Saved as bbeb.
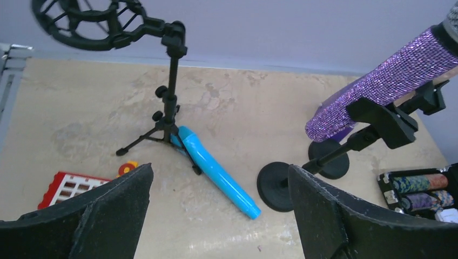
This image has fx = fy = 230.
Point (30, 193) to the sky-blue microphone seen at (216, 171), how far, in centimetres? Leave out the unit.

31

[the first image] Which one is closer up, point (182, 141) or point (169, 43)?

point (169, 43)

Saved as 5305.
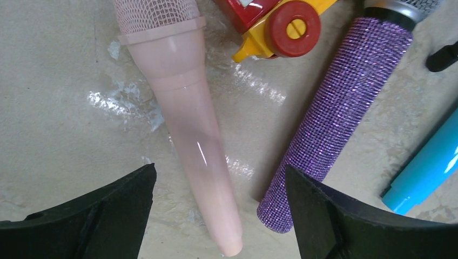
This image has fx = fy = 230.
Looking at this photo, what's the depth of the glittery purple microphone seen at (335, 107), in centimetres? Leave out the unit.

17

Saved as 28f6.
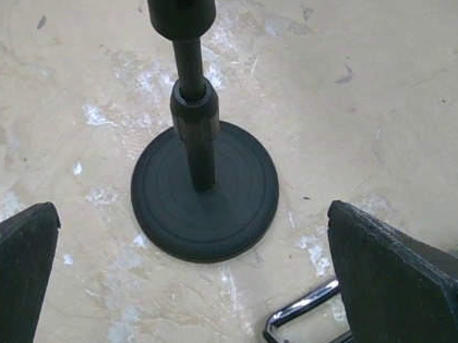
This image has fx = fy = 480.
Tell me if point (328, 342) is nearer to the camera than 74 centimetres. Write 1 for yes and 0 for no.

1

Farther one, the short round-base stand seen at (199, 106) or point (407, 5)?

point (407, 5)

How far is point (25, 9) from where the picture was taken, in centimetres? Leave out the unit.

42

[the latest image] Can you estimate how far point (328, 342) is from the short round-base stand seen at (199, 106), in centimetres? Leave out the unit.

20

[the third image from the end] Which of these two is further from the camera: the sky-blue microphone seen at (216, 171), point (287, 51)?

point (287, 51)

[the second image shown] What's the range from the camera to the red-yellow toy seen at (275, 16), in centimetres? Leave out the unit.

11

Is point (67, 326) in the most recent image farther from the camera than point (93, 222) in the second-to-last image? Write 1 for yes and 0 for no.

1

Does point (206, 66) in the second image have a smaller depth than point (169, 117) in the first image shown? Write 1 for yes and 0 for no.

1

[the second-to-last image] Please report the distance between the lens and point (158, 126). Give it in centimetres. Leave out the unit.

18

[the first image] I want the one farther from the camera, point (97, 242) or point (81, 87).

point (81, 87)

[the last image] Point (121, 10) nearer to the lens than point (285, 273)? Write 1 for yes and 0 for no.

0

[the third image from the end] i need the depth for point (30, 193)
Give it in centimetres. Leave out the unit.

38

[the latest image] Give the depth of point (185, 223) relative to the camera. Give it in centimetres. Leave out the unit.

34

